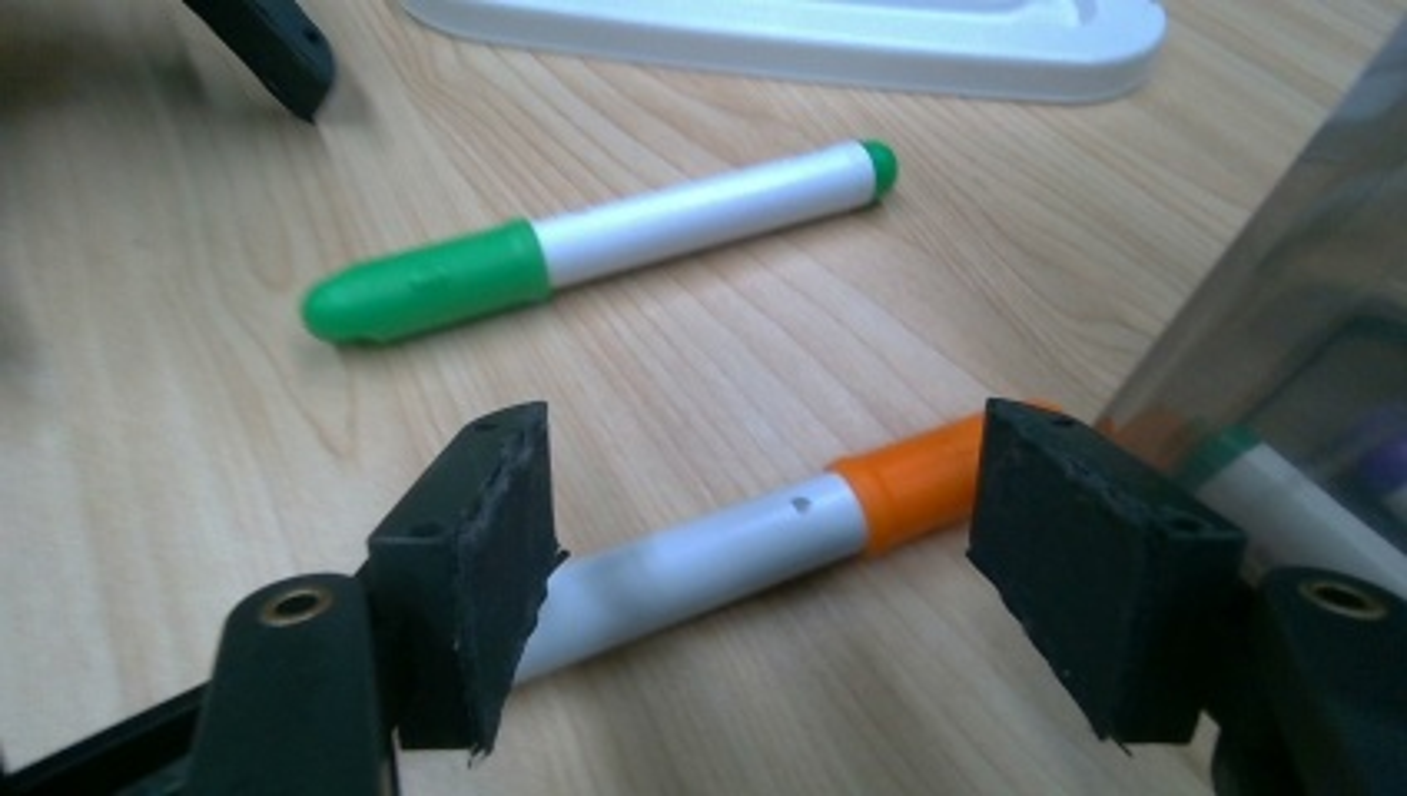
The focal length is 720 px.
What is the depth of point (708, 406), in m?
0.146
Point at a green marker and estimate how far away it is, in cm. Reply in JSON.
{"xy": [466, 276], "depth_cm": 14.3}
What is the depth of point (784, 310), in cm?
16.1
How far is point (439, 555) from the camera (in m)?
0.063
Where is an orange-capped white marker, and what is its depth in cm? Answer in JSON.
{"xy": [897, 492], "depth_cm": 12.3}
